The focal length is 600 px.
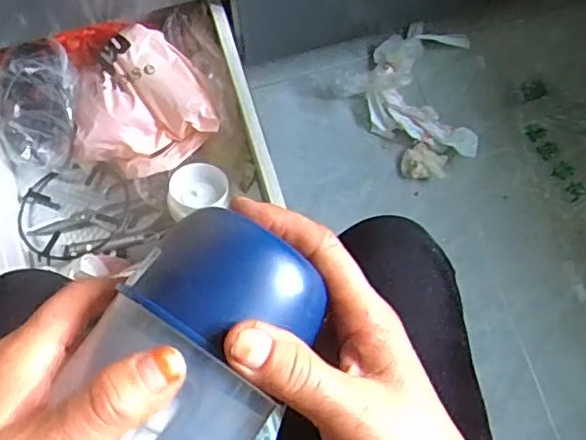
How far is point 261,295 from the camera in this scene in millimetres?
260

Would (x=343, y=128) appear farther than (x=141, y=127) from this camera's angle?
Yes

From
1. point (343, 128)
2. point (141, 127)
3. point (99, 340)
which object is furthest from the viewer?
point (343, 128)

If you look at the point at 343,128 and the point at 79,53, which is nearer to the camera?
the point at 79,53

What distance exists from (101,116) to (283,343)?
0.68 meters

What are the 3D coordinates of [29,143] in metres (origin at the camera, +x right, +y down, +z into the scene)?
(-0.377, -0.110, 0.866)

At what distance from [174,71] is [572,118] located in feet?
2.25

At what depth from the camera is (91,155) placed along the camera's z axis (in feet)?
2.78

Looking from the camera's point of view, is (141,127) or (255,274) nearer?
(255,274)

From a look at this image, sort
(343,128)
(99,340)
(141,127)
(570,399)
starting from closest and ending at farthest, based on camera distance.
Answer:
(99,340)
(141,127)
(570,399)
(343,128)

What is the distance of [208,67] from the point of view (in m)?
0.87

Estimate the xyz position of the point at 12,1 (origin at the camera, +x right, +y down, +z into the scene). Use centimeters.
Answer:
(-44.8, -34.9, 96.5)

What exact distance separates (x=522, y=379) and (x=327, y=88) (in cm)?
59.0

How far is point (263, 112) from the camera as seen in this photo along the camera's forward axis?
1066 mm

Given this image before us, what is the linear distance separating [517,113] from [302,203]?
0.43 meters

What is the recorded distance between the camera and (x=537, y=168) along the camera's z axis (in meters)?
1.06

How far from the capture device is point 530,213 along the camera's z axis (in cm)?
103.1

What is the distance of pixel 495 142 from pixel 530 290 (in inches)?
10.66

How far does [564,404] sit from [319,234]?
0.83m

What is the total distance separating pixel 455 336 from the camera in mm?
458

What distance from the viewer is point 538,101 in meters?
1.10

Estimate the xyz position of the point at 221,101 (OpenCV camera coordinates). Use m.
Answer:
(-0.101, -0.167, 0.852)

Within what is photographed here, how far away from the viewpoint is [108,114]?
2.732ft
